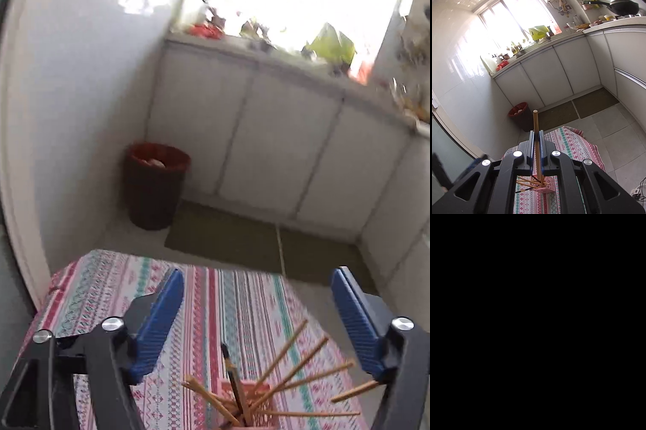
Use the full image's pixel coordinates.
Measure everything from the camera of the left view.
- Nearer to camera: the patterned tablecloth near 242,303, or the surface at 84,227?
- the patterned tablecloth near 242,303
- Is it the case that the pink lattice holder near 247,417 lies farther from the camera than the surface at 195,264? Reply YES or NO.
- NO
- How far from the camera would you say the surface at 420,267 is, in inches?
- 30.1 inches
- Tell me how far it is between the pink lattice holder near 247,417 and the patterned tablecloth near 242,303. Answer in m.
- 0.284 metres
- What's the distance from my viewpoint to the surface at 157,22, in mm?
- 762 millimetres
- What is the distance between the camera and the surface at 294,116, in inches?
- 40.6 inches
